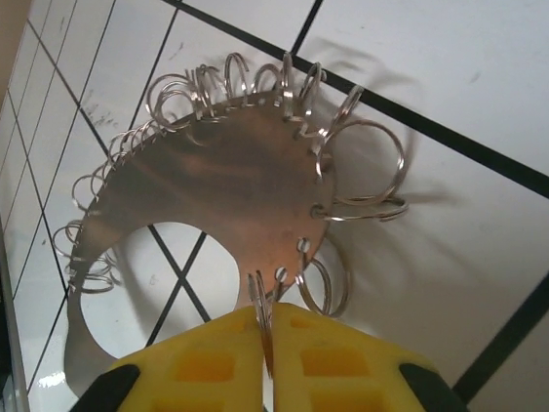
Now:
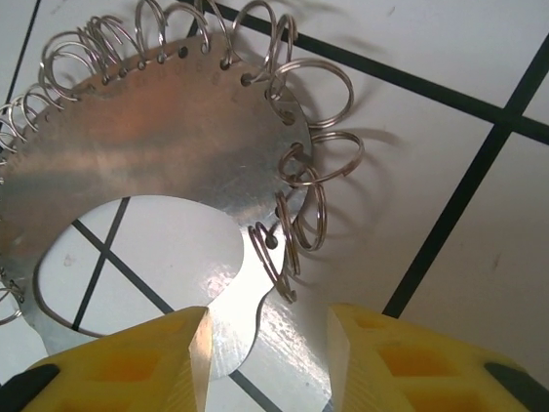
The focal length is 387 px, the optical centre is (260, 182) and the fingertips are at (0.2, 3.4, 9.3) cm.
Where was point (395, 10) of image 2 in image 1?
[480, 76]
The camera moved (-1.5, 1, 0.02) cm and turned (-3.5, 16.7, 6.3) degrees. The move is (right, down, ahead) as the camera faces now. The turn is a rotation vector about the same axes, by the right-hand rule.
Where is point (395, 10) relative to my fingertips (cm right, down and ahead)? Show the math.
Match in image 1: (480, 76)
Lens distortion: small
Corrected for the turn = (480, 76) rotated by (3.5, -16.7, -6.3) degrees = (339, 47)
Shift in x = 339 − 395 = -56 px
Pixels from centre = 339 − 260 = 79 px
Depth = (focal length × move right − pixels from centre × move ahead) ÷ shift = (387 × (-1.5) − 79 × 0.02) ÷ (-56) = (-580.5 − 1.58) ÷ (-56) = -582.08 ÷ (-56) = 10.4 cm
Right of the camera = (x − centre x) × depth ÷ focal length = (395 − 260) × 10.4 ÷ 387 = 3.6 cm
Down from the camera = (y − centre y) × depth ÷ focal length = (10 − 182) × 10.4 ÷ 387 = -4.6 cm
From the fingertips = (right, down, depth) − fingertips = (3.6, -4.6, 10.4) − (0.2, 3.4, 9.3) = (3.4, -8.0, 1.1) cm
Between the fingers? no
